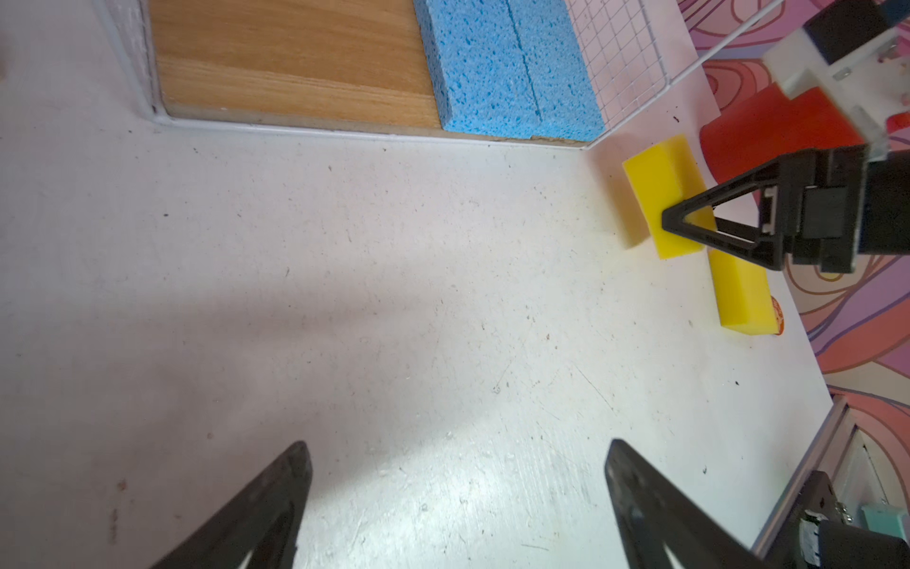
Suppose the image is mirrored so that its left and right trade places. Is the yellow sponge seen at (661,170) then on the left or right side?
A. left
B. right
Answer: A.
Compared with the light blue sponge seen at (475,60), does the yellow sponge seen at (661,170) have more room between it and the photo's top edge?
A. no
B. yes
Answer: B.
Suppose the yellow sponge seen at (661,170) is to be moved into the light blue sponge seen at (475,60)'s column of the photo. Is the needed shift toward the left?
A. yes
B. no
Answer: A.
